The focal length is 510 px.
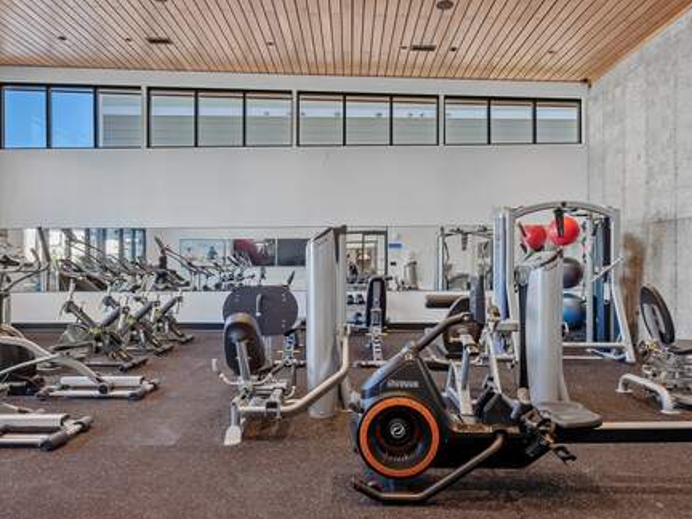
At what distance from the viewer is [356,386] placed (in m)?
5.08

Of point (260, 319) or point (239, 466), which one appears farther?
point (260, 319)

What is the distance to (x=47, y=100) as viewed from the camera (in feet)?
30.8

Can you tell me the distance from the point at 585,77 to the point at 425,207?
355 centimetres

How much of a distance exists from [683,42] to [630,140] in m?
1.54

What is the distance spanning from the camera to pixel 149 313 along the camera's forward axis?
7454 mm

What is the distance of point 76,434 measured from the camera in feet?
11.9

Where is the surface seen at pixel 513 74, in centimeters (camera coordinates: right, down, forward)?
(290, -319, 909)

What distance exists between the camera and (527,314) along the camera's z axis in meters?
4.21

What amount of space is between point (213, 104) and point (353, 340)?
5.02m

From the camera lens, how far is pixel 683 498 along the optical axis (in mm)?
2606

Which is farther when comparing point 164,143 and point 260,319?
point 164,143

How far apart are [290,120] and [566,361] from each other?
6216 mm

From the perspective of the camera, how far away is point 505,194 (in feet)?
30.9

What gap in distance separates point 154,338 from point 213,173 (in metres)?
3.53

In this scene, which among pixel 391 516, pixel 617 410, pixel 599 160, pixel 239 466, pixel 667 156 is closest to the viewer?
pixel 391 516

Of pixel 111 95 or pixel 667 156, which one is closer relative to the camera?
pixel 667 156

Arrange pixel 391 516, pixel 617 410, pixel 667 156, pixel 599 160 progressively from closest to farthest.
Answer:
pixel 391 516 → pixel 617 410 → pixel 667 156 → pixel 599 160

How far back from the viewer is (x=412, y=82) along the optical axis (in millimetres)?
9408

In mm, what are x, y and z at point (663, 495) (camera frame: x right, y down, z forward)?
(1661, 1237, 2650)

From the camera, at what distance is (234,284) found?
9.21 m

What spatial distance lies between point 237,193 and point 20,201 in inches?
153

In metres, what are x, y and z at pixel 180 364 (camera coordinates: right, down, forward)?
(-2.06, 1.30, 6.31)
